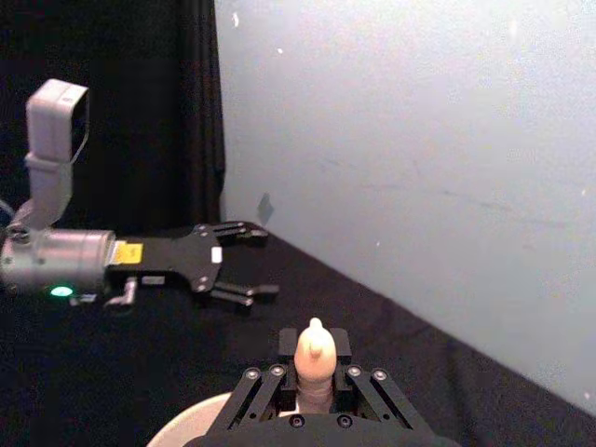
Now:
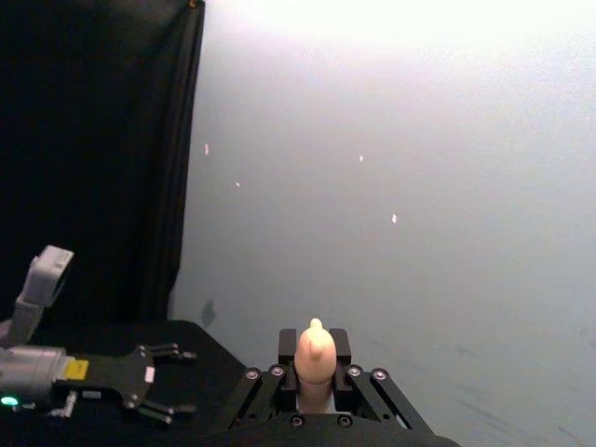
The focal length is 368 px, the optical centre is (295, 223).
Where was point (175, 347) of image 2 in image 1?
[240, 226]
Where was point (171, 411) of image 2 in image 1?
[249, 292]
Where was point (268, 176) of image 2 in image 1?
[319, 26]
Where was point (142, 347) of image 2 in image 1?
[202, 227]
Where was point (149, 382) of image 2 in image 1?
[217, 263]
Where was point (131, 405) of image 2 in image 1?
[201, 288]
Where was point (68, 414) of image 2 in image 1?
[129, 302]
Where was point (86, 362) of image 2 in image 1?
[139, 245]
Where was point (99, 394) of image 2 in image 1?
[161, 279]
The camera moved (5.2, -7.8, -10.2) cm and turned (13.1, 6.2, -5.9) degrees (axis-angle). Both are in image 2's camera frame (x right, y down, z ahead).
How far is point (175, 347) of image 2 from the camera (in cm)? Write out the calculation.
Match in image 1: (240, 226)
Lens distortion: small
With the camera's turn undone = (240, 226) rotated by (-13.1, -6.2, 5.9) degrees = (192, 305)
Parallax in y = 305 - 347 = -42 px
Pixels from centre = 305 - 223 = 82 px
Depth = (focal length * move down - pixels from centre * move ahead) / parallax = (368 * (-7.8) - 82 * (-10.2)) / (-42) = (-2870.4 - (-836.4)) / (-42) = -2034 / (-42) = 48.4 cm
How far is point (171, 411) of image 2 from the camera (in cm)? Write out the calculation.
Match in image 1: (249, 292)
Lens distortion: small
With the camera's turn undone = (249, 292) rotated by (-13.1, -6.2, 5.9) degrees = (191, 379)
Parallax in y = 379 - 411 = -32 px
Pixels from centre = 379 - 223 = 156 px
Depth = (focal length * move down - pixels from centre * move ahead) / parallax = (368 * (-7.8) - 156 * (-10.2)) / (-32) = (-2870.4 - (-1591.2)) / (-32) = -1279.2 / (-32) = 40.0 cm
